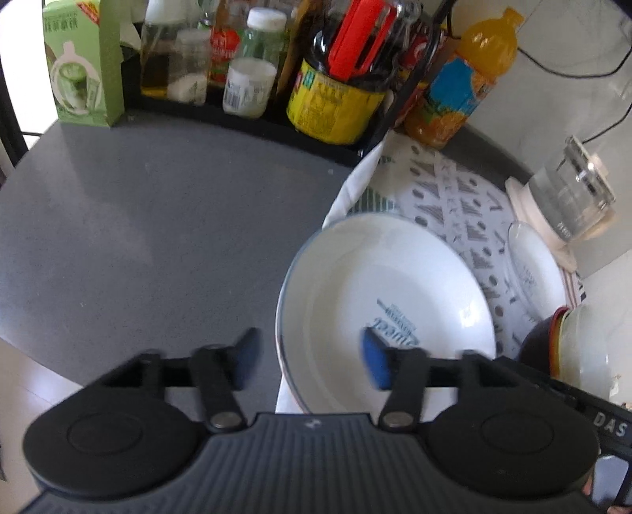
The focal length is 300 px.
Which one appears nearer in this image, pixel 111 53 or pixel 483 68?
pixel 111 53

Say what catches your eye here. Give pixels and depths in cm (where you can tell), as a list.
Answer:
- white plate (387, 301): 25.9 cm
- patterned cloth (454, 198): 39.0 cm
- grey counter (138, 222): 22.8 cm
- green carton (83, 63)

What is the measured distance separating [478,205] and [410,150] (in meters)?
0.141

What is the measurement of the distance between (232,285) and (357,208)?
15.4cm

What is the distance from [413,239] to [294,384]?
17.4 centimetres

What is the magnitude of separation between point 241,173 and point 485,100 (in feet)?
1.485

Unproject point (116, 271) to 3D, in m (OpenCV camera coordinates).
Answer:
(-0.161, 0.006, 0.204)

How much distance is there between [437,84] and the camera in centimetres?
34.6

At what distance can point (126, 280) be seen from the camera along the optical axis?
8.03 inches

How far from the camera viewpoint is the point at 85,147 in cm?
23.9

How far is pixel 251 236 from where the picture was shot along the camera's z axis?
0.259 m

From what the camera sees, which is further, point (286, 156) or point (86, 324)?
point (286, 156)

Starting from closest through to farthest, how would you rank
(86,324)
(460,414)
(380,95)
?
(460,414), (86,324), (380,95)

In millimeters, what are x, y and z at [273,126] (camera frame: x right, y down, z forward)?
(-44, -156, 305)

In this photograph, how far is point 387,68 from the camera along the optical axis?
245 millimetres

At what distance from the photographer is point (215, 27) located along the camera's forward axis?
24.1cm

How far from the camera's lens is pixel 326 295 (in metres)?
0.239

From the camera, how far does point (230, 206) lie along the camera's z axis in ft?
0.871
